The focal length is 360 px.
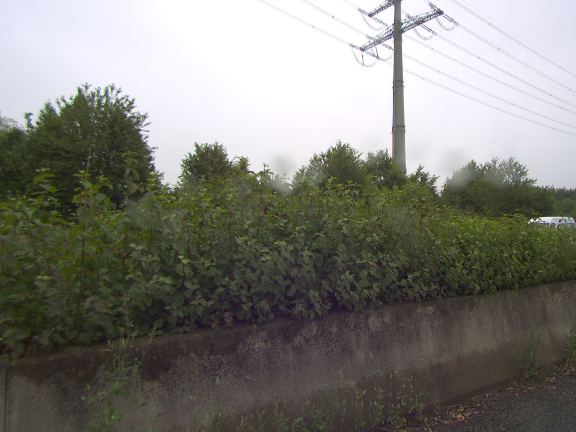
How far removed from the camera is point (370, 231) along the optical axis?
347 centimetres

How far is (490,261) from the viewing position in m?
3.73

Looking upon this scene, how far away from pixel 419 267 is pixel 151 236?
91.4 inches

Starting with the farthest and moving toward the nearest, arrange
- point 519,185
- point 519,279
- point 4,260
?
point 519,185 → point 519,279 → point 4,260

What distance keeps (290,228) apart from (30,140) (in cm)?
2894

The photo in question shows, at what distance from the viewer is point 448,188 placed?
48.0m

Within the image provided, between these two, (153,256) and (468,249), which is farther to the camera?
(468,249)

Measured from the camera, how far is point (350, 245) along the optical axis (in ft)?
10.1

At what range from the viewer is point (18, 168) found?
78.9 ft

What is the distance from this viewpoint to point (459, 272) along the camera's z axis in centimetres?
330

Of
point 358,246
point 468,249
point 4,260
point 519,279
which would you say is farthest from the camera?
point 519,279

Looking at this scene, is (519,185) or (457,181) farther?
(457,181)

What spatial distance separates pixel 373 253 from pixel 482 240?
131 cm

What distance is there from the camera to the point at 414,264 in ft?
10.8

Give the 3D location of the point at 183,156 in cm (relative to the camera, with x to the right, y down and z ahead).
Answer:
(-926, -508, 3249)

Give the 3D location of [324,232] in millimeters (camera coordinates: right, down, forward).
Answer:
(285, 123, 2825)

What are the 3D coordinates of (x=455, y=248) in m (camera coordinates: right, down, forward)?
(1.64, 0.31, 3.52)

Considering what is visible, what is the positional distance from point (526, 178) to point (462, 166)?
27.9ft

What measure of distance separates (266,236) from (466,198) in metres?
50.0

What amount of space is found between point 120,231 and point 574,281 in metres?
5.18

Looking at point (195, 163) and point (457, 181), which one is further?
point (457, 181)

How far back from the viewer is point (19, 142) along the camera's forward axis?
78.7 feet

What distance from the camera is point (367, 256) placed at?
3.11 meters
